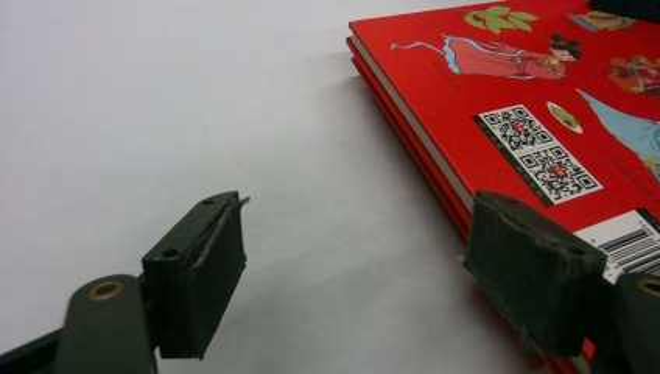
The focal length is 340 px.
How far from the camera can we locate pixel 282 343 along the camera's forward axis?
10.8cm

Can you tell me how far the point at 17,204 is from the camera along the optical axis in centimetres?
12.5

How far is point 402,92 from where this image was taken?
0.140m

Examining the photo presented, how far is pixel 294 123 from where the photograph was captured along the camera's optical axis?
166 mm

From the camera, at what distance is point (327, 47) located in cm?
19.8

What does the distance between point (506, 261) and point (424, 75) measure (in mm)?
97

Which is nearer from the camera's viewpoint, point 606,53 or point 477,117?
point 477,117

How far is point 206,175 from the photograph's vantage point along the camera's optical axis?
0.144 m

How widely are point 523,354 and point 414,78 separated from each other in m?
0.113

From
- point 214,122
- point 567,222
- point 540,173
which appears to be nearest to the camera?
point 567,222

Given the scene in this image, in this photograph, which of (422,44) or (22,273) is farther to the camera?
(422,44)

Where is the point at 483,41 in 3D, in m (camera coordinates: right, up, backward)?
(0.077, 0.072, -0.166)

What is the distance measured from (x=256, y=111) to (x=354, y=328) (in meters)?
0.110

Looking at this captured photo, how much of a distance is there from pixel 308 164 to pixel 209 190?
4.4 centimetres

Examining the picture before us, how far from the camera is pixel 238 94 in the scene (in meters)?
0.171

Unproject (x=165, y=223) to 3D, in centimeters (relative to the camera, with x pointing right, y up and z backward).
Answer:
(-6.2, -1.4, -12.8)

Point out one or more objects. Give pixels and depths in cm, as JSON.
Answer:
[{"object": "flat red picture books", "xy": [528, 117], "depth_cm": 13.7}]

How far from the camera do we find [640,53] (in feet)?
0.553
